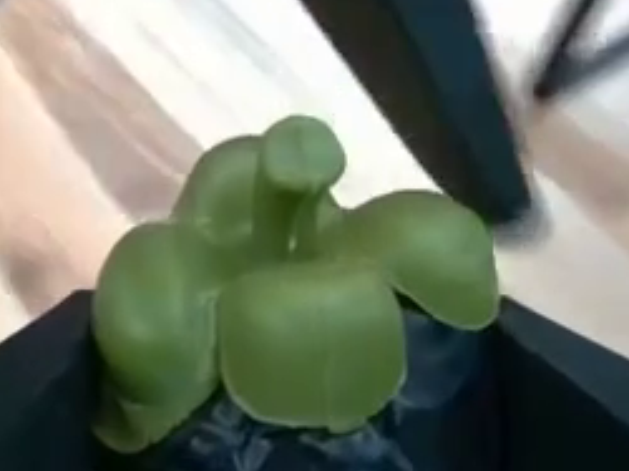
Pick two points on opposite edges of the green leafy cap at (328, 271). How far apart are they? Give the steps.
Physical span ~ 4.4 cm
Endpoints: (96, 294), (491, 256)
Span in pixels = sqrt((491 - 96)**2 + (294 - 256)**2) = 397 px
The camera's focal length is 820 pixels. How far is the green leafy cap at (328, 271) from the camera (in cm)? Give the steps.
Depth = focal length * physical span / span in pixels = 820 * 4.4 / 397 = 9.1 cm
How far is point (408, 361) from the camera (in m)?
0.087
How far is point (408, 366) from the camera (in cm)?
8.7
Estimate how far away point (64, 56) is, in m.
0.308
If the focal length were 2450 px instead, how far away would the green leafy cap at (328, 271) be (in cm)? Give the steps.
Depth = focal length * physical span / span in pixels = 2450 * 4.4 / 397 = 27.2 cm
